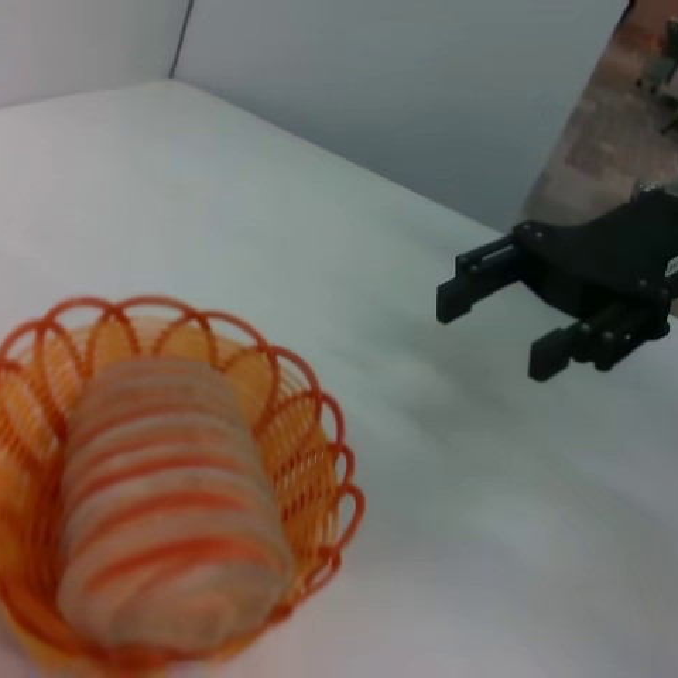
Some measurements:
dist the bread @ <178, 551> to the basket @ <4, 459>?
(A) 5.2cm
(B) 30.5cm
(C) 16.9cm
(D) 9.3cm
(D)
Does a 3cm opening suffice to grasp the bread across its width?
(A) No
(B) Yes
(A)
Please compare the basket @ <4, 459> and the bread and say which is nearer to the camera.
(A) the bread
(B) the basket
(A)
